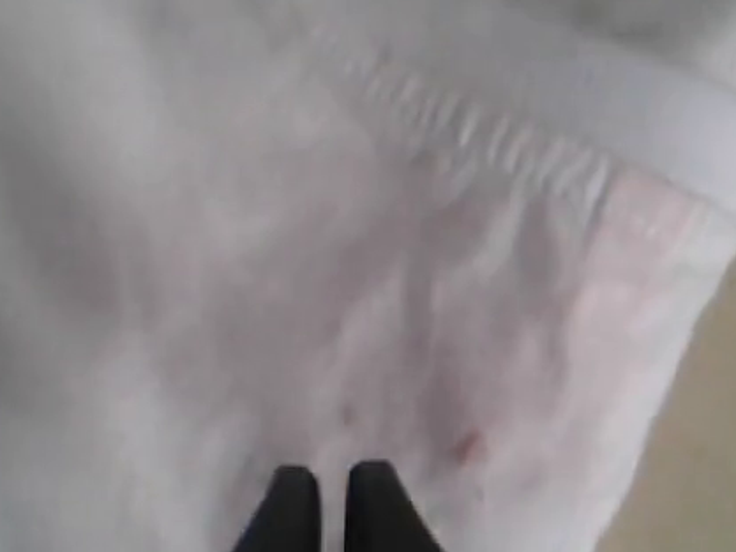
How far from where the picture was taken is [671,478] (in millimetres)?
183

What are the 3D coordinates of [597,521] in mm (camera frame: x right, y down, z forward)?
(47, 51, 180)

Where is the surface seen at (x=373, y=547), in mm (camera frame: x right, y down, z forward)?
(1, 29, 91)

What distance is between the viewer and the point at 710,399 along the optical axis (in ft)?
0.610

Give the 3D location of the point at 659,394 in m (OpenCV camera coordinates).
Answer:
(0.061, 0.025, 0.184)

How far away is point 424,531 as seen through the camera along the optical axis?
9.6 cm

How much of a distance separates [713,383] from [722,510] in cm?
2.6

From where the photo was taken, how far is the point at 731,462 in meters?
0.183

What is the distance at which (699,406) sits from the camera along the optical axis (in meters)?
0.186

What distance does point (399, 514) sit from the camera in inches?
3.92

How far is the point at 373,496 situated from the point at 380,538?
1.1 centimetres

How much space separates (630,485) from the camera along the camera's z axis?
0.183m

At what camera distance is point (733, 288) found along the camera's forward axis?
0.622 feet

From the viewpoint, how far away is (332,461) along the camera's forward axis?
0.600 feet
